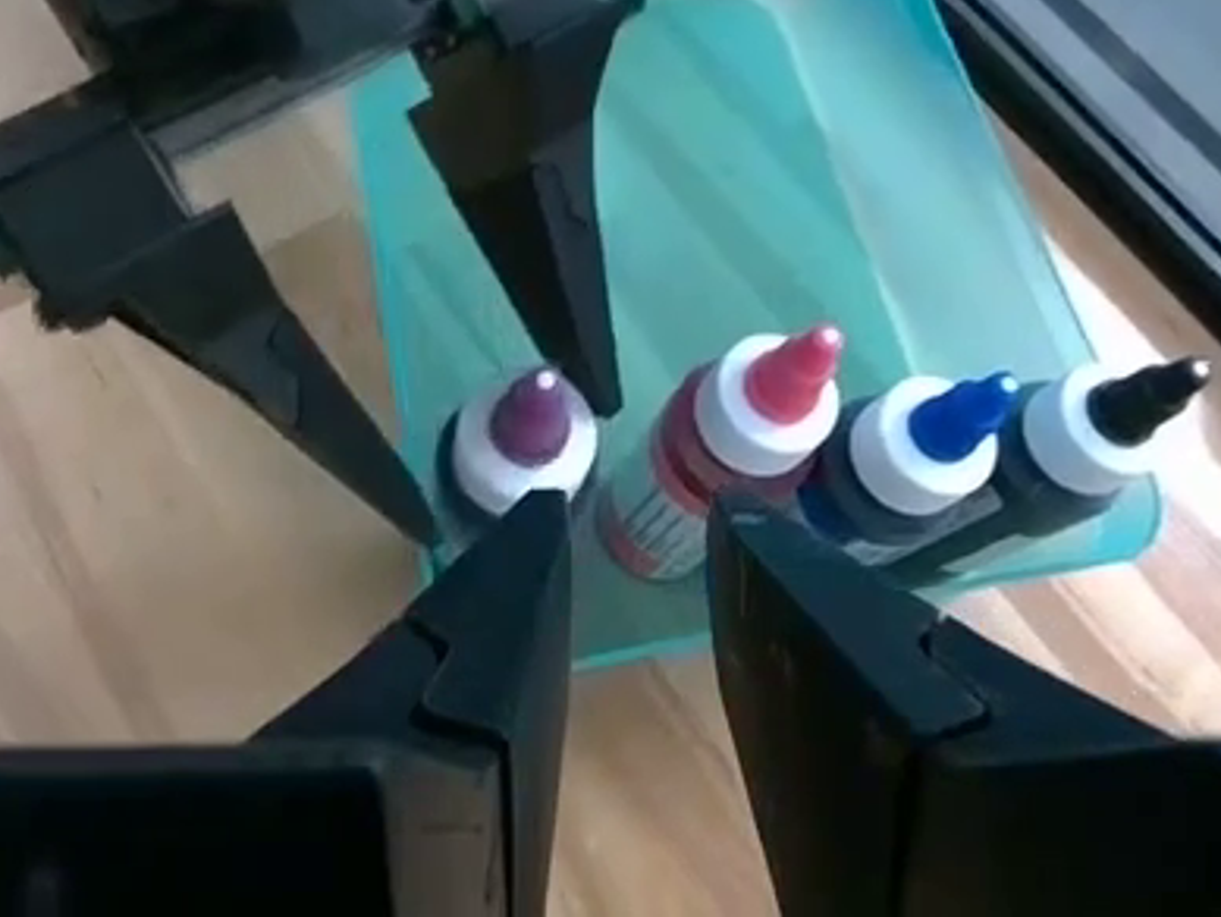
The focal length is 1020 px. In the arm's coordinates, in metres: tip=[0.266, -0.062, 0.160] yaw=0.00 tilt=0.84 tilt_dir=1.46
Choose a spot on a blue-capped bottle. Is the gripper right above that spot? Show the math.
Blue-capped bottle: pixel (892, 491)
Where the gripper would land: (505, 736)
Offset right in the image ≈ 0.073 m
Offset up in the image ≈ 0.039 m
Image right, in the arm's axes = (cos(yaw), sin(yaw)) = (cos(0.00), sin(0.00)) = (1.000, 0.000)
Image up, in the arm's axes = (-sin(yaw), cos(yaw)) = (0.000, 1.000)
Move = offset right · image right + offset up · image up = 0.073 · (1.000, 0.000) + 0.039 · (0.000, 1.000) = (0.073, 0.039) m
New position = tip + move = (0.266, -0.062) + (0.073, 0.039) = (0.339, -0.023) m
Length of the move = √(0.073² + 0.039²) = 0.083 m
Lined up (within 0.02 m)? 0.083 ≥ 0.02, so no
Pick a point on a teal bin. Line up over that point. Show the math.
Teal bin: pixel (808, 196)
Where the gripper would land: (505, 736)
Offset right in the image ≈ 0.104 m
Offset up in the image ≈ 0.183 m
Image right, in the arm's axes = (cos(yaw), sin(yaw)) = (cos(0.00), sin(0.00)) = (1.000, 0.000)
Image up, in the arm's axes = (-sin(yaw), cos(yaw)) = (0.000, 1.000)
Move = offset right · image right + offset up · image up = 0.104 · (1.000, 0.000) + 0.183 · (0.000, 1.000) = (0.104, 0.183) m
New position = tip + move = (0.266, -0.062) + (0.104, 0.183) = (0.370, 0.121) m
Length of the move = √(0.104² + 0.183²) = 0.210 m
Already lined up (within 0.02 m)? 0.210 ≥ 0.02, so no
